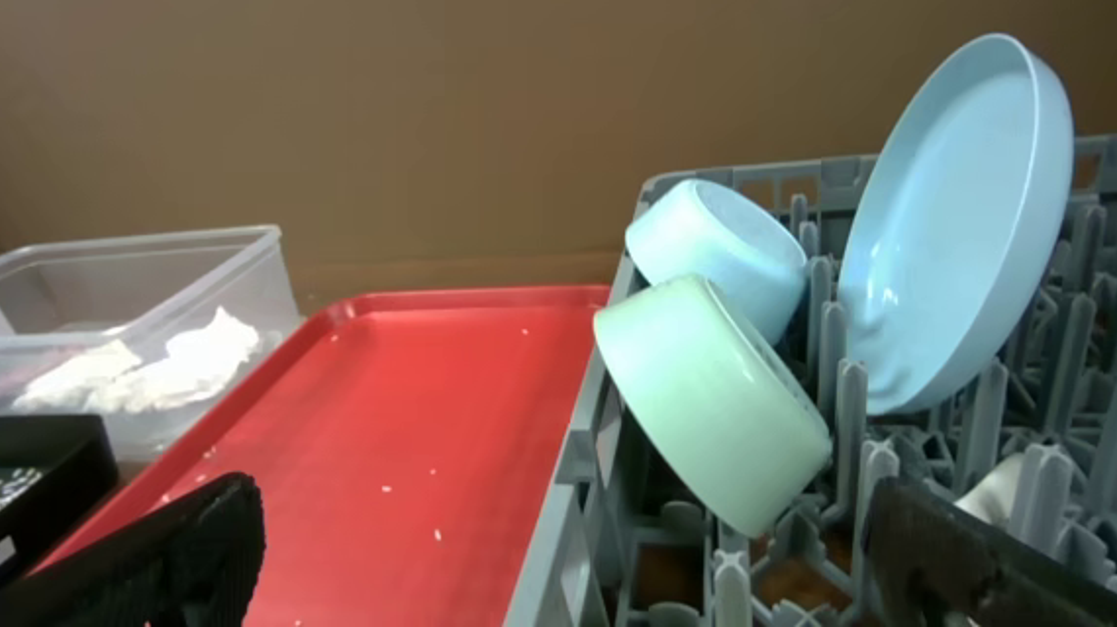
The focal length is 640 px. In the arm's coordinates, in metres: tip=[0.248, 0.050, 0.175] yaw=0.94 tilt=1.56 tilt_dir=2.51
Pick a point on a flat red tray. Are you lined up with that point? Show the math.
Flat red tray: at (394, 410)
Spot straight below the gripper: below the picture
Offset right in the picture ≈ -0.150 m
Offset up in the picture ≈ 0.295 m
Picture right, in the arm's axes = (cos(yaw), sin(yaw)) = (cos(0.94), sin(0.94)) = (0.590, 0.808)
Picture up, in the arm's axes = (-sin(yaw), cos(yaw)) = (-0.808, 0.590)
Move = offset right × picture right + offset up × picture up = -0.150 × (0.590, 0.808) + 0.295 × (-0.808, 0.590) = (-0.327, 0.053) m
New position = tip + move = (0.248, 0.050) + (-0.327, 0.053) = (-0.079, 0.103) m
Length of the move = √((-0.327)² + 0.053²) = 0.331 m
Lined up (within 0.02 m)? 0.331 ≥ 0.02, so no
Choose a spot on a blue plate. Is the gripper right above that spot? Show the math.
Blue plate: at (963, 216)
Spot straight below the gripper: below the picture
Offset right in the picture ≈ 0.196 m
Offset up in the picture ≈ 0.235 m
Picture right, in the arm's axes = (cos(yaw), sin(yaw)) = (cos(0.94), sin(0.94)) = (0.590, 0.808)
Picture up, in the arm's axes = (-sin(yaw), cos(yaw)) = (-0.808, 0.590)
Move = offset right × picture right + offset up × picture up = 0.196 × (0.590, 0.808) + 0.235 × (-0.808, 0.590) = (-0.074, 0.297) m
New position = tip + move = (0.248, 0.050) + (-0.074, 0.297) = (0.174, 0.347) m
Length of the move = √((-0.074)² + 0.297²) = 0.306 m
Lined up (within 0.02 m)? 0.306 ≥ 0.02, so no
